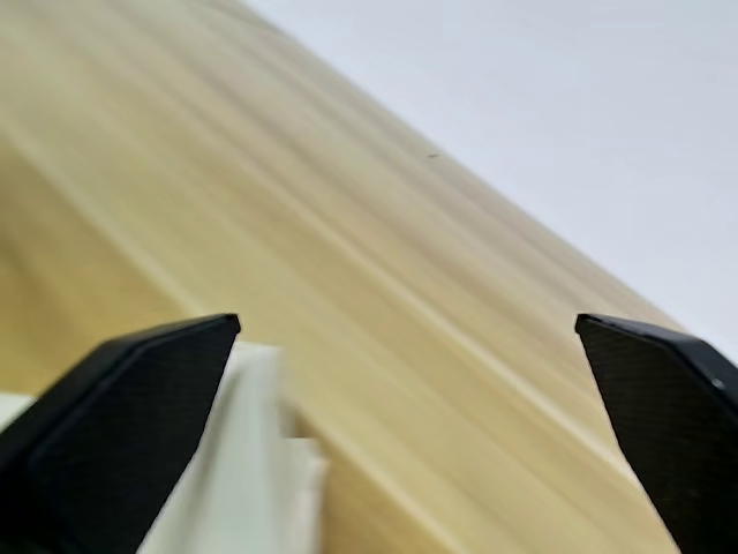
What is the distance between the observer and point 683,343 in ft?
0.212

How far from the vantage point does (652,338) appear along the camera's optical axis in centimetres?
6.8

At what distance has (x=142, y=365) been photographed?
0.200 ft

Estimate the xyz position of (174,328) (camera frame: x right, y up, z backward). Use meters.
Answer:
(-0.042, -0.007, -0.074)

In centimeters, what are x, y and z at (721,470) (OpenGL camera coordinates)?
(5.4, -2.7, -5.3)

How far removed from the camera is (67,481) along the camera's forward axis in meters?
0.046

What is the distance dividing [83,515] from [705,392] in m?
0.095

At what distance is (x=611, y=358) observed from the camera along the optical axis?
0.081 meters

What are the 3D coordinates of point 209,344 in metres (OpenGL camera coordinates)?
(-0.040, -0.012, -0.084)

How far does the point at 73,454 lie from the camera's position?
4.6 cm

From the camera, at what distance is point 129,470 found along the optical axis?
5.9 cm

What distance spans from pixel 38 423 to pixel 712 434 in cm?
9.7

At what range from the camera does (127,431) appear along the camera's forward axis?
2.27 inches

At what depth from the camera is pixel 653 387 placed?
67 millimetres
